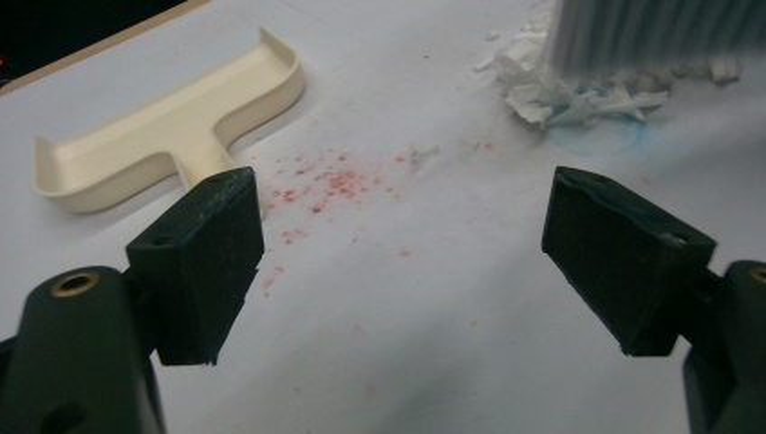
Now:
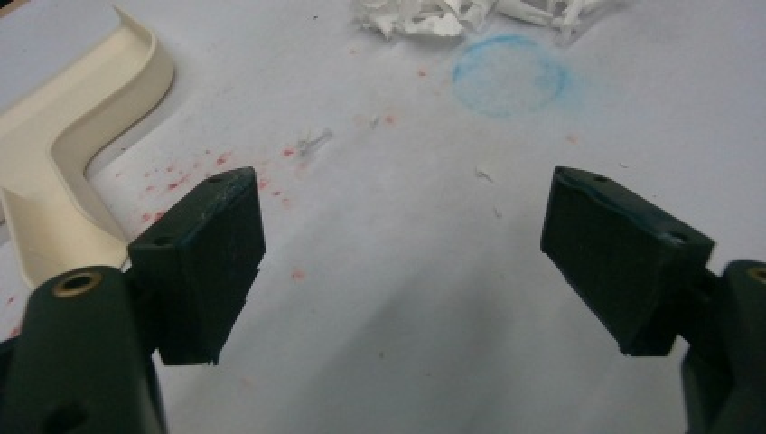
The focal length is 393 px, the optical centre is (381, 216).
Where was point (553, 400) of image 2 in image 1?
[617, 376]
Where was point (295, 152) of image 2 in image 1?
[406, 160]
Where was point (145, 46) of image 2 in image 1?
[284, 64]
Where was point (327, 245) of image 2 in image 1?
[431, 234]
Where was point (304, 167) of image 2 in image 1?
[413, 172]
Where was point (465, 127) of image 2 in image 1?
[553, 160]
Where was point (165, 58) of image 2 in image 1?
[299, 74]
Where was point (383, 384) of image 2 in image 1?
[474, 344]
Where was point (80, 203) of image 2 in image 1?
hidden
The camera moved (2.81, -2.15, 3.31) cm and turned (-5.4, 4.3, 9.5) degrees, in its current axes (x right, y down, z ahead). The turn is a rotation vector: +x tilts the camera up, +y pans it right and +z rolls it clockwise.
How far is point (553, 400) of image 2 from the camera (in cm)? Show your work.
Same point in image 1: (617, 376)
Lens distortion: small
Corrected for the turn = (617, 376) rotated by (5.4, -4.3, -9.5) degrees = (591, 293)
Parallax in y = 293 - 400 = -107 px
Pixels from centre = 293 - 216 = 77 px
Depth = (focal length * move down - pixels from centre * move ahead) / parallax = (393 * (-2.15) - 77 * 3.31) / (-107) = (-844.95 - 254.87) / (-107) = -1099.82 / (-107) = 10.3 cm
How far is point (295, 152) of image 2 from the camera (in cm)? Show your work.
Same point in image 1: (406, 160)
Lens distortion: small
Corrected for the turn = (406, 160) rotated by (5.4, -4.3, -9.5) degrees = (364, 121)
Parallax in x = 364 - 295 = 69 px
Pixels from centre = 364 - 381 = -17 px
Depth = (focal length * move right - pixels from centre * move ahead) / parallax = (393 * 2.81 - (-17) * 3.31) / 69 = (1104.33 - (-56.27)) / 69 = 1160.6 / 69 = 16.8 cm
